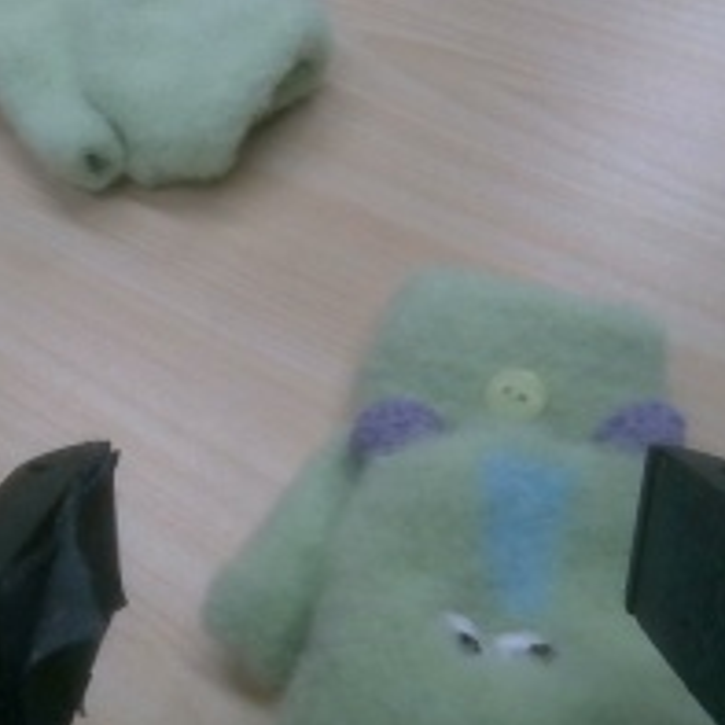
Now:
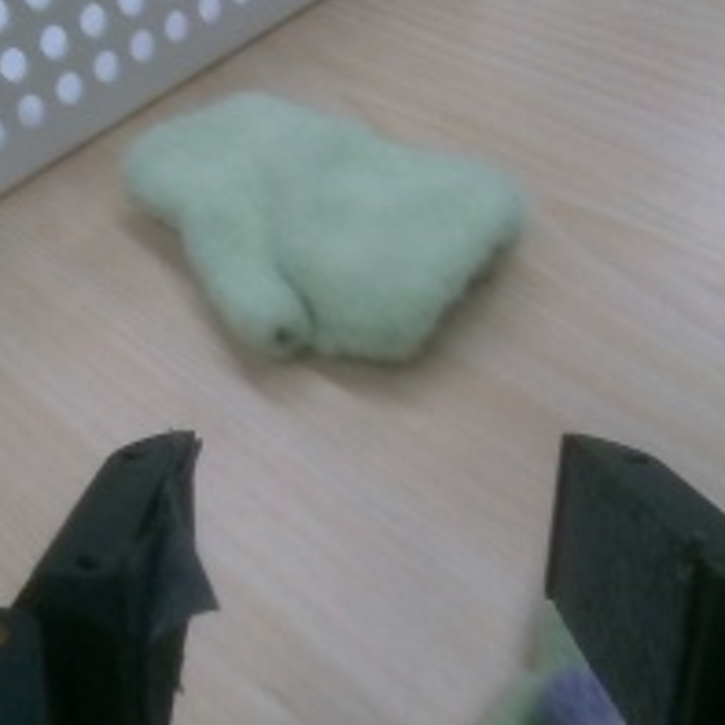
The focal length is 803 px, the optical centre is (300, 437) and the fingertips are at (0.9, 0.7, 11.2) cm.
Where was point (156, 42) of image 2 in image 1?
out of view
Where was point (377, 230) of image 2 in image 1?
[180, 49]
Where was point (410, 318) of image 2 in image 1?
[217, 125]
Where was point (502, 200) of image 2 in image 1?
[301, 12]
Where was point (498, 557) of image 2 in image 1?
[322, 341]
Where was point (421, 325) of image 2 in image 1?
[229, 131]
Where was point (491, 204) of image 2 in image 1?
[290, 16]
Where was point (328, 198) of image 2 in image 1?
[131, 27]
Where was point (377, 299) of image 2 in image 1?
[183, 112]
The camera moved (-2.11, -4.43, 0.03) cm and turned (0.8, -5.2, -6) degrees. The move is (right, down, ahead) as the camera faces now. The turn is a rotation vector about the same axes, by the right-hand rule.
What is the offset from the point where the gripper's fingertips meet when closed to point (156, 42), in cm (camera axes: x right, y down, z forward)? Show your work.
In image 1: out of view, so can't triangulate
Depth ~ 26.4 cm
Right of the camera = (x - centre x) * depth / focal length = (156 - 300) * 26.4 / 803 = -4.7 cm
Down from the camera = (y - centre y) * depth / focal length = (42 - 437) * 26.4 / 803 = -13.0 cm
Offset = (right, down, depth) - fingertips = (-4.7, -13.0, 26.4) - (0.9, 0.7, 11.2) = (-5.6, -13.7, 15.2) cm
Would the fingertips close on that exact spot? no
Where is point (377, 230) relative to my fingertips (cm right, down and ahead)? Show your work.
In image 1: (180, 49)
Lens distortion: small
Corrected for the turn = (180, 49) rotated by (-0.8, 5.2, 6) degrees = (294, 59)
Shift in y = 59 - 230 = -171 px
Pixels from centre = 59 - 437 = -378 px
Depth = (focal length * move down - pixels from centre * move ahead) / shift = (803 * (-4.43) - (-378) * 0.03) / (-171) = (-3557.29 - (-11.34)) / (-171) = -3545.95 / (-171) = 20.7 cm
Right of the camera = (x - centre x) * depth / focal length = (377 - 300) * 20.7 / 803 = 2.0 cm
Down from the camera = (y - centre y) * depth / focal length = (230 - 437) * 20.7 / 803 = -5.3 cm
Offset = (right, down, depth) - fingertips = (2.0, -5.3, 20.7) - (0.9, 0.7, 11.2) = (1.1, -6.0, 9.5) cm
Would the fingertips close on that exact spot? no
